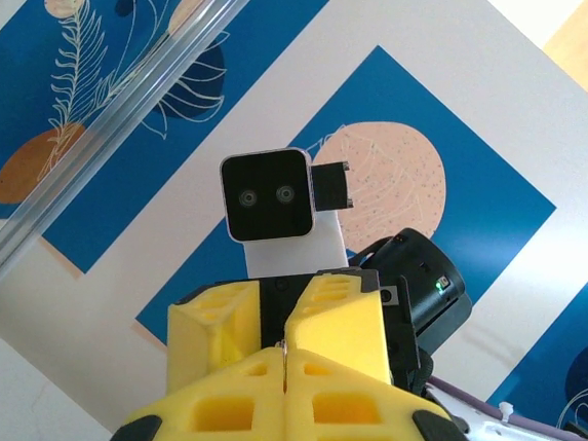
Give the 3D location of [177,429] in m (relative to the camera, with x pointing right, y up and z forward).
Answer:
(-0.018, -0.032, 0.060)

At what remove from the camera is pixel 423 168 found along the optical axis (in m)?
0.694

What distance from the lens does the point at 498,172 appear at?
27.57 inches

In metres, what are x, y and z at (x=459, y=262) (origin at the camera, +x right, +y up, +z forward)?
(0.282, -0.072, 0.696)

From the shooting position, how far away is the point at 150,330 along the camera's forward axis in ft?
2.194

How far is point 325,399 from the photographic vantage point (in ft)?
0.236

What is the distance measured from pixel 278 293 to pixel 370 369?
7.5 centimetres

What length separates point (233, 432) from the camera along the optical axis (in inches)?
2.35

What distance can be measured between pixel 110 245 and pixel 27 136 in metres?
0.218

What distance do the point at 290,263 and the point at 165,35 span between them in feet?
1.848

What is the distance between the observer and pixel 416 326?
24.3 centimetres

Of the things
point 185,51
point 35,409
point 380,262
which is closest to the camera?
point 380,262

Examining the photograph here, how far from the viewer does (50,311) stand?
659 millimetres

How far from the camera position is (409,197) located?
69.2 cm

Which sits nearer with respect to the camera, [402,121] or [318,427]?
[318,427]

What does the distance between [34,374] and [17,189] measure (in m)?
0.275

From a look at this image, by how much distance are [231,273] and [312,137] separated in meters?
0.267

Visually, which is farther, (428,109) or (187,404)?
(428,109)

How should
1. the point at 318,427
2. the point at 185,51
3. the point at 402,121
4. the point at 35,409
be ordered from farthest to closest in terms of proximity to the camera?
the point at 402,121
the point at 185,51
the point at 35,409
the point at 318,427

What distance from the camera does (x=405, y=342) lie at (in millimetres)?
178

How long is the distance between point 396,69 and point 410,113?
79 millimetres

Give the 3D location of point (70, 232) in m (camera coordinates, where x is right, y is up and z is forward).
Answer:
(-0.376, -0.021, 0.662)

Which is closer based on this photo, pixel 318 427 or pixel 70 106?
pixel 318 427
